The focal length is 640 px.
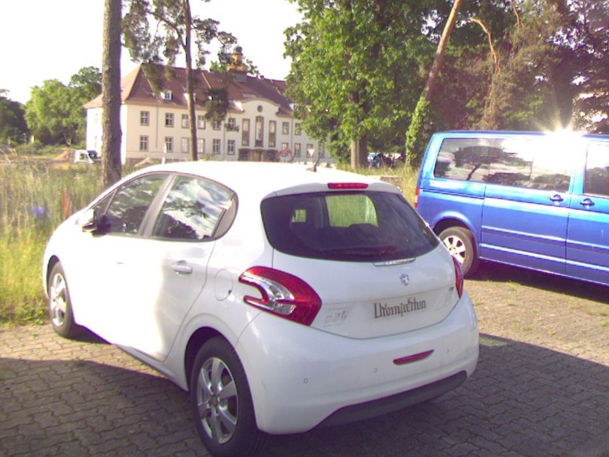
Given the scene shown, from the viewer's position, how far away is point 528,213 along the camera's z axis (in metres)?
7.75

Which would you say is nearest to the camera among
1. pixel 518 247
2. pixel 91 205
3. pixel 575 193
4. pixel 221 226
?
pixel 221 226

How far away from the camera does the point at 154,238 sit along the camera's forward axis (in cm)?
408

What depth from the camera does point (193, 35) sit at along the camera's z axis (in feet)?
162

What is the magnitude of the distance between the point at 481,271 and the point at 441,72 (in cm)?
3001

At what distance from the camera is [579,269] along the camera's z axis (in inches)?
288

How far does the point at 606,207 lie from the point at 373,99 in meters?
32.9

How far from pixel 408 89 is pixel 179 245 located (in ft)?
120

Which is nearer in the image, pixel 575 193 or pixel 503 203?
pixel 575 193

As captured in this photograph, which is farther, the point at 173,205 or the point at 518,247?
the point at 518,247

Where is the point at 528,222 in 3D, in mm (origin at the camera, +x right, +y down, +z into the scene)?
(2709, -70, 7757)

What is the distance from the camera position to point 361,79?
39.6 m

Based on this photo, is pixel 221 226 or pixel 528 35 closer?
pixel 221 226

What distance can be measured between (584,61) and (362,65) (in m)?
15.6

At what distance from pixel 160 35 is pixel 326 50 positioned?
15.8 metres

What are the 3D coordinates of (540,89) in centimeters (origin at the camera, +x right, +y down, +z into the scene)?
(2304, -1307, 6133)

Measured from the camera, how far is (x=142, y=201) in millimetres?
4394

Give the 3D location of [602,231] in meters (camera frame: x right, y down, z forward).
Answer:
(3.28, 0.03, 7.06)

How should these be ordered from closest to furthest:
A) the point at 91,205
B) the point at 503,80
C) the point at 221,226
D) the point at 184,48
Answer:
the point at 221,226, the point at 91,205, the point at 503,80, the point at 184,48

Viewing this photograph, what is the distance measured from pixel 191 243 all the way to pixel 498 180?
17.9 ft

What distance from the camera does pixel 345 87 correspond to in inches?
1499

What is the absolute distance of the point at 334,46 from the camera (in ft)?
126

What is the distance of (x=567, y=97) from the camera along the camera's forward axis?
43.1m
